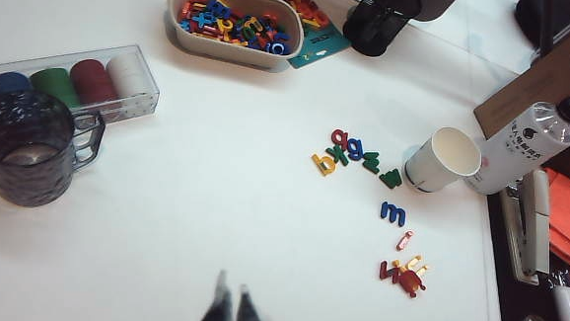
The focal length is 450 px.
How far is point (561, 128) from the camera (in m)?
0.551
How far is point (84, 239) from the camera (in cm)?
45.0
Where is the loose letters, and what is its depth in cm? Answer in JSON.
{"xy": [355, 149], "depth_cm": 62.9}
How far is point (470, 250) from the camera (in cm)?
61.2
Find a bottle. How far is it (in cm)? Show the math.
Pixel: (521, 148)
Edge pixels: (511, 121), (540, 165)
Size in pixels = √((540 − 511)² + (165 − 121)²) = 53 px
Physical size ≈ 6.7 cm
Depth = focal length × physical size / size in pixels = 450 × 6.7 / 53 = 56.9 cm
